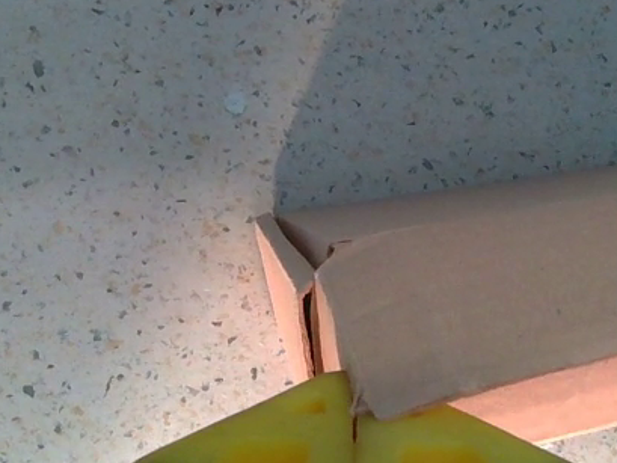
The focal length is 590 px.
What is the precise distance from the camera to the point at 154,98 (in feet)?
0.65

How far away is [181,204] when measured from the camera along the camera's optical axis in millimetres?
203

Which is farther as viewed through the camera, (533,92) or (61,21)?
(533,92)

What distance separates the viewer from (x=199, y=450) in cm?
7.0

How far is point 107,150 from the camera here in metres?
0.20

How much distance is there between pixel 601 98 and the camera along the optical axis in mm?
222

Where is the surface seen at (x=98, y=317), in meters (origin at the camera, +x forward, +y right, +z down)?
(0.202, -0.069, 0.028)

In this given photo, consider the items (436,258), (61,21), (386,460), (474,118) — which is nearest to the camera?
(386,460)

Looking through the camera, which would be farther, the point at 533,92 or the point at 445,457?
the point at 533,92

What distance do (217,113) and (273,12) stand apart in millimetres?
41

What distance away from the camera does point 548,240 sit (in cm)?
9.3

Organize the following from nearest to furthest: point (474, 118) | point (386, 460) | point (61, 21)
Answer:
1. point (386, 460)
2. point (61, 21)
3. point (474, 118)

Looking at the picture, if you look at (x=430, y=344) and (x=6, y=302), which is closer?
(x=430, y=344)

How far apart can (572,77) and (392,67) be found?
7.3 cm

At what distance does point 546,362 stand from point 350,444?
0.03 m

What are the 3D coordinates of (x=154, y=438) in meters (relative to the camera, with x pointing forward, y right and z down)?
(0.207, -0.052, 0.070)

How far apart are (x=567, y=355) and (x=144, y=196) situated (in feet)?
0.51

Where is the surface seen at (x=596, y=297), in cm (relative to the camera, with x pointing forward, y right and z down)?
(8.4, 4.2, 1.0)

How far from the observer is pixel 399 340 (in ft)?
0.27

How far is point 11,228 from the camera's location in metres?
0.20

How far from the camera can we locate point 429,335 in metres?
0.08

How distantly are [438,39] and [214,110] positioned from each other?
0.09 m

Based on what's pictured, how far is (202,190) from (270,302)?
0.04 metres
